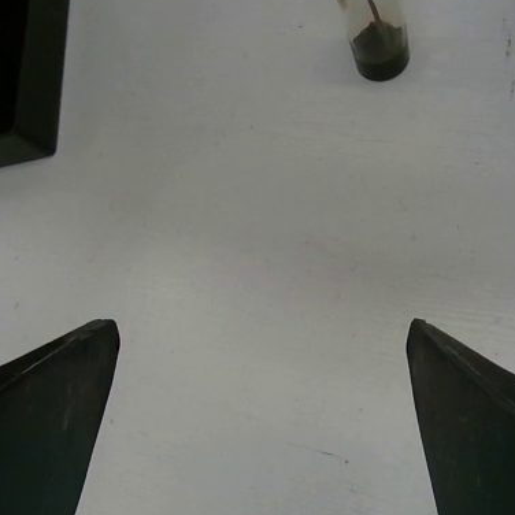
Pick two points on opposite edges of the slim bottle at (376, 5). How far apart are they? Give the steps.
Actual span ≈ 4.0 cm
Opposite edges: (342, 10), (401, 2)
Span in the image = √((401 − 342)² + (10 − 2)²) = 60 px
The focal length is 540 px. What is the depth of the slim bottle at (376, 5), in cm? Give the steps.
Depth = focal length × actual span / span in the image = 540 × 4.0 / 60 = 36.0 cm
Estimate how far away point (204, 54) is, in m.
0.475
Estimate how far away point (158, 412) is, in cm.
40.4
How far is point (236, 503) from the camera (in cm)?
37.0
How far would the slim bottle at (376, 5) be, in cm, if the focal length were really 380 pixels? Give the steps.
Depth = focal length × actual span / span in the image = 380 × 4.0 / 60 = 25.3 cm
